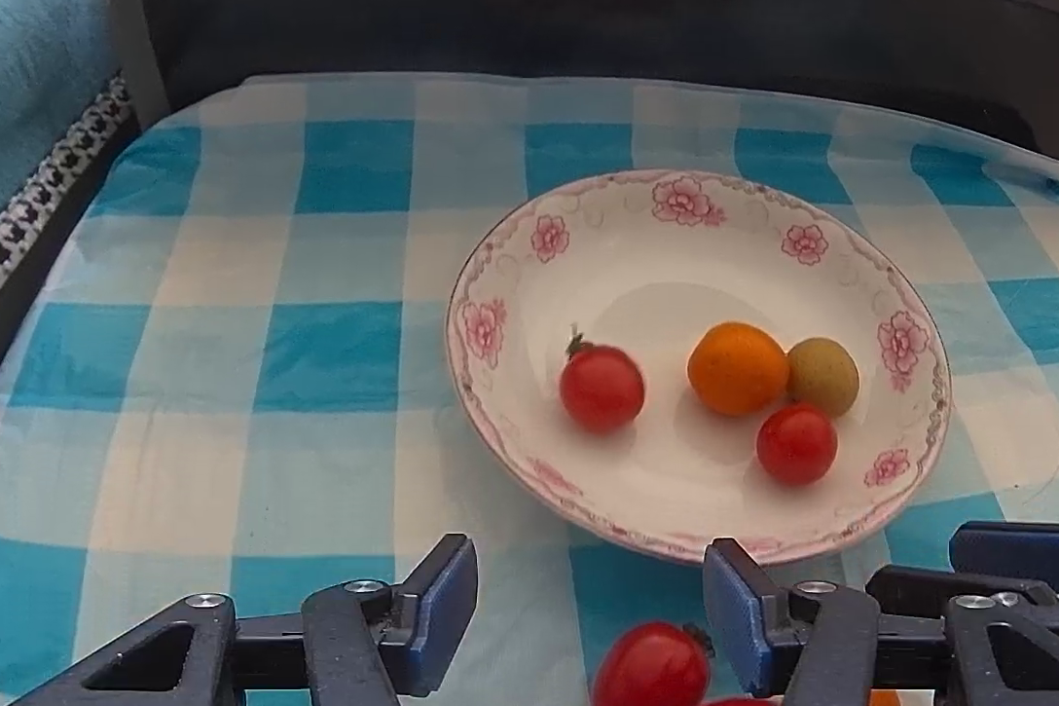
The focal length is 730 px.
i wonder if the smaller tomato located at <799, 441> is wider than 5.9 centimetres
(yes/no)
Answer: no
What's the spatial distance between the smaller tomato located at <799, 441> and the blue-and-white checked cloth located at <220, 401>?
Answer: 20.7 centimetres
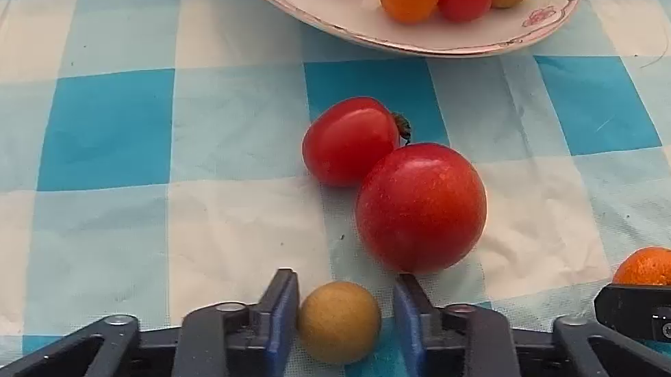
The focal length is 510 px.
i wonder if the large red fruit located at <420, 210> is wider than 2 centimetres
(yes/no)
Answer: yes
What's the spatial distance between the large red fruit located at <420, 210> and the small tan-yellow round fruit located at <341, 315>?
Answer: 3.9 centimetres
